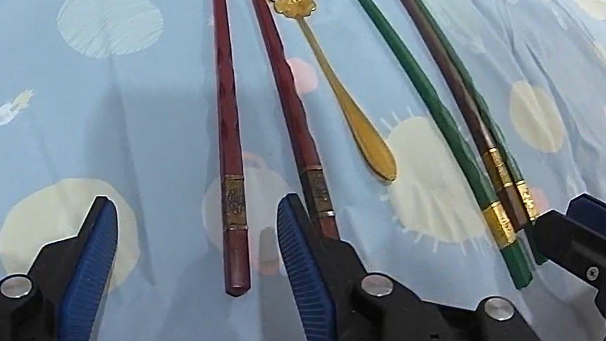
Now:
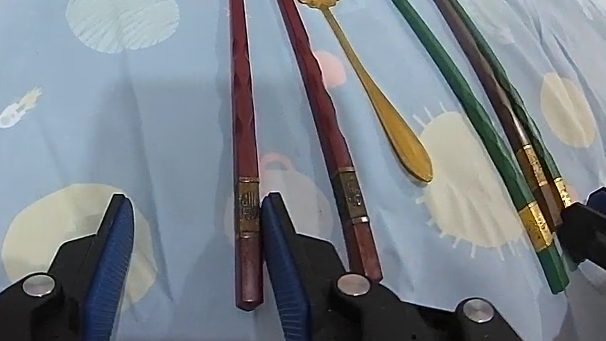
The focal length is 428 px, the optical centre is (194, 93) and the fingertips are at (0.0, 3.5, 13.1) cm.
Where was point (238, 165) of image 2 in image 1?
[224, 165]
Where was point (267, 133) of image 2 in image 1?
[246, 135]
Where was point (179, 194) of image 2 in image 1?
[164, 190]
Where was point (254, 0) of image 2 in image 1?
[235, 10]
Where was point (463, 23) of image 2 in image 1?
[434, 33]
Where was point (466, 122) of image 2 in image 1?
[432, 126]
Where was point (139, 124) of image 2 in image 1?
[124, 125]
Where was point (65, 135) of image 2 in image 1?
[56, 134]
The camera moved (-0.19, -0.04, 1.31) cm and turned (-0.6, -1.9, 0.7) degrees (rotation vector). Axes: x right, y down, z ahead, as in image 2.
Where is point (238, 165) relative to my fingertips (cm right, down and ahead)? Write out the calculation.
In image 1: (224, 165)
Lens distortion: small
With the camera's turn undone = (224, 165) rotated by (0.6, 1.9, -0.7) degrees = (239, 160)
Parallax in y = 160 - 165 = -5 px, too small to triangulate
Estimated depth ≈ 13.6 cm
Right of the camera = (x - centre x) * depth / focal length = (238 - 194) * 13.6 / 428 = 1.4 cm
Down from the camera = (y - centre y) * depth / focal length = (165 - 93) * 13.6 / 428 = 2.3 cm
Offset = (right, down, depth) - fingertips = (1.4, 2.3, 13.6) - (0.0, 3.5, 13.1) = (1.4, -1.2, 0.5) cm
Between the fingers? maybe
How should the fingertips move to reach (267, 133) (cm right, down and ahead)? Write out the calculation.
In image 1: (246, 135)
Lens distortion: too large to triangulate
Estimated depth ≈ 14.7 cm
Right of the camera = (x - centre x) * depth / focal length = (267 - 194) * 14.7 / 428 = 2.5 cm
Down from the camera = (y - centre y) * depth / focal length = (133 - 93) * 14.7 / 428 = 1.4 cm
Offset = (right, down, depth) - fingertips = (2.5, 1.4, 14.7) - (0.0, 3.5, 13.1) = (2.5, -2.1, 1.6) cm
Between the fingers? no
